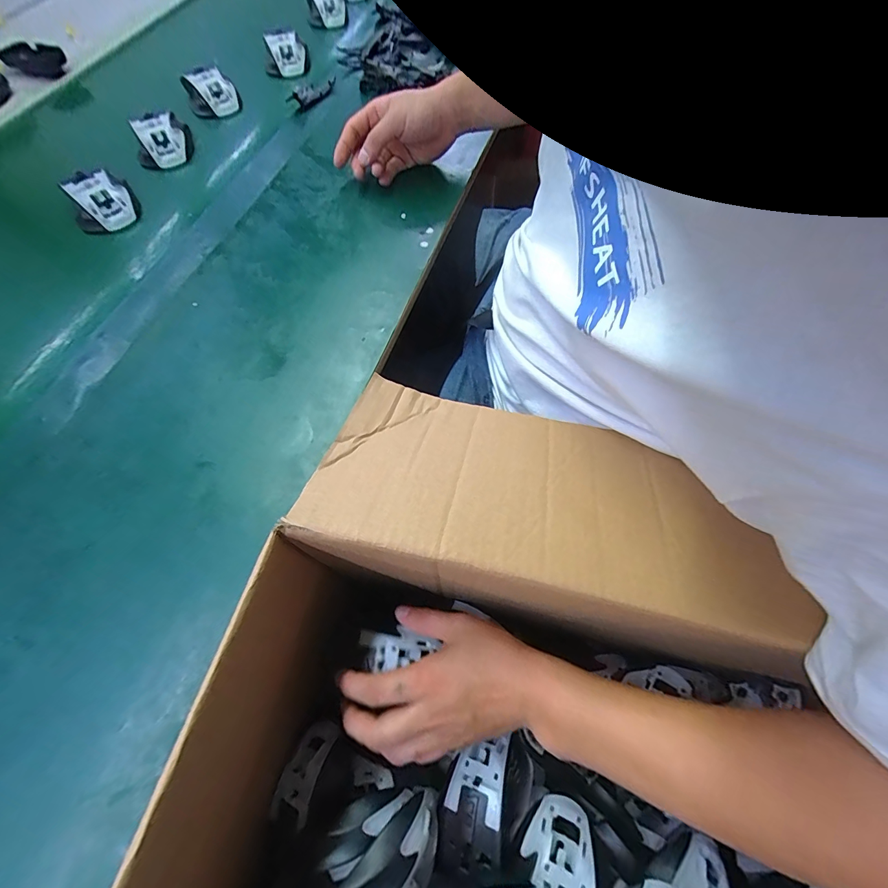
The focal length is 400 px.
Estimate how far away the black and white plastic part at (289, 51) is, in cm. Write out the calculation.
Endpoints: (286, 30), (286, 79)
Actual size ≈ 7.8 cm
Size in pixels = 79 - 30 = 49 px
Depth = focal length * actual size / size in pixels = 400 * 7.8 / 49 = 63.7 cm
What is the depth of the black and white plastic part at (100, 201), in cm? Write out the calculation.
Endpoints: (81, 171), (114, 234)
Actual size ≈ 8.6 cm
Size in pixels = sqrt((114 - 81)^2 + (234 - 171)^2) = 71 px
Depth = focal length * actual size / size in pixels = 400 * 8.6 / 71 = 48.5 cm
